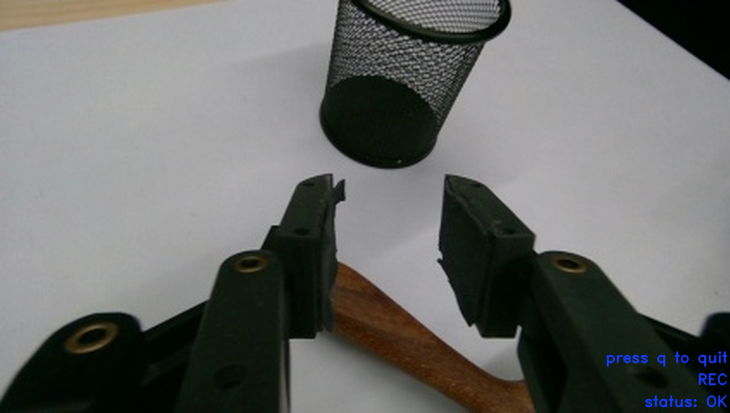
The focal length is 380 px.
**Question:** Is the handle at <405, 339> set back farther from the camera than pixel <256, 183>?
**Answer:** No.

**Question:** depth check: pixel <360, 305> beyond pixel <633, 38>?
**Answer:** No.

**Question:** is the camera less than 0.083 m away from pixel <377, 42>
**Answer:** No.

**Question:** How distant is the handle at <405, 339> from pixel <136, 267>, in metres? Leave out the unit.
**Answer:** 0.130

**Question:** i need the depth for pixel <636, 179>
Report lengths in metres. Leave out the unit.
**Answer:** 0.285

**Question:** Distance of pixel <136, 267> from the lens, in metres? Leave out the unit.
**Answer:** 0.177

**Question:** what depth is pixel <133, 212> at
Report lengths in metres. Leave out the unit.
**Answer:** 0.191

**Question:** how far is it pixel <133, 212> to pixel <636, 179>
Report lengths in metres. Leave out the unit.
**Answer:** 0.342

